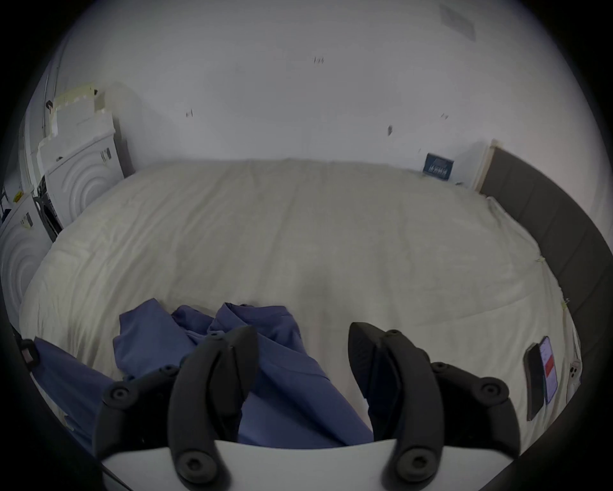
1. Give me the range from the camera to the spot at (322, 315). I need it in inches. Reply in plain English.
Seen from the camera, the spot at (322, 315) lies at a depth of 8.4in.
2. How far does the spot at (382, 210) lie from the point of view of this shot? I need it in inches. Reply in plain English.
The estimated depth of the spot at (382, 210) from the camera is 16.0in.
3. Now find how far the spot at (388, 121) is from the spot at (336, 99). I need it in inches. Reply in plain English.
The distance from the spot at (336, 99) to the spot at (388, 121) is 9.8in.
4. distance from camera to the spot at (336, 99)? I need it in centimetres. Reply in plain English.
The z-distance from the camera to the spot at (336, 99) is 60.2cm.
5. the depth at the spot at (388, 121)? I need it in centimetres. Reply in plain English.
The z-distance from the camera to the spot at (388, 121) is 63.4cm.
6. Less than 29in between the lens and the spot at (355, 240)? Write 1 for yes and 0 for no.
1
